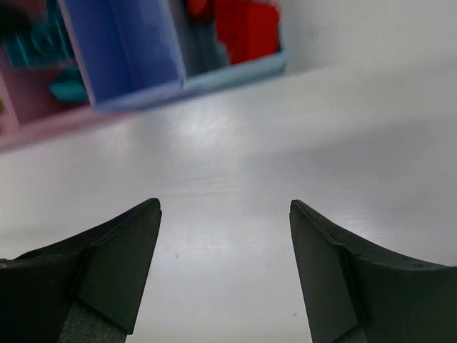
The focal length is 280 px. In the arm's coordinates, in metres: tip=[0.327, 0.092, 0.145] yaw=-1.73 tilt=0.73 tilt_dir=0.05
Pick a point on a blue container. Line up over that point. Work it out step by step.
Blue container: at (143, 57)
Going straight down, the gripper lands at: (254, 167)
Offset right in the image: about -0.106 m
Offset up in the image: about 0.106 m
Image right, in the arm's axes = (cos(yaw), sin(yaw)) = (cos(-1.73), sin(-1.73)) = (-0.159, -0.987)
Image up, in the arm's axes = (-sin(yaw), cos(yaw)) = (0.987, -0.159)
Move = offset right * image right + offset up * image up = -0.106 * (-0.159, -0.987) + 0.106 * (0.987, -0.159) = (0.121, 0.088) m
New position = tip + move = (0.327, 0.092) + (0.121, 0.088) = (0.448, 0.180) m
Length of the move = sqrt(0.121^2 + 0.088^2) = 0.150 m
Lined up already (within 0.02 m)? 0.150 >= 0.02, so no
